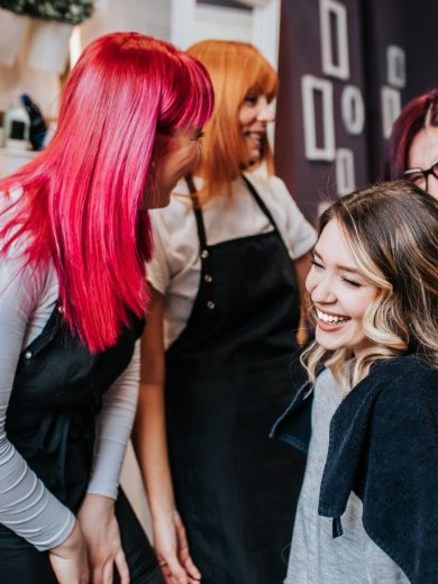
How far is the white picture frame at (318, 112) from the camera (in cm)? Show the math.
Edges: (315, 76), (320, 161)
Physical size ≈ 36.4 cm
Apparent size = √((320 - 315)² + (161 - 76)²) = 85 px
Focal length ≈ 780 px
Depth = focal length · physical size / apparent size = 780 · 36.4 / 85 = 334.0 cm
